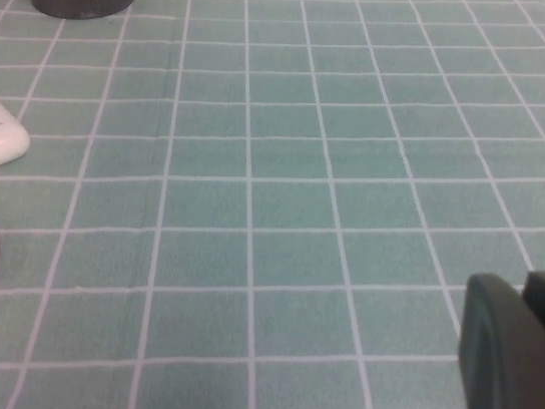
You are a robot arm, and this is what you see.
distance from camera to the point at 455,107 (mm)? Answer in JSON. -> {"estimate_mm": 408}
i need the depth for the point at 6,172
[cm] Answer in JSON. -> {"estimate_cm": 33.8}
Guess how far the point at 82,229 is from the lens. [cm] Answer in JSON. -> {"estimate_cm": 31.0}
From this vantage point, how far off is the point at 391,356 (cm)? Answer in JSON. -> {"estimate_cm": 26.5}
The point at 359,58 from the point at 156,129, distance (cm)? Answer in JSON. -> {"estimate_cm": 16.7}
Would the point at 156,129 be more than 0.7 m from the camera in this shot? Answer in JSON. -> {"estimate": false}
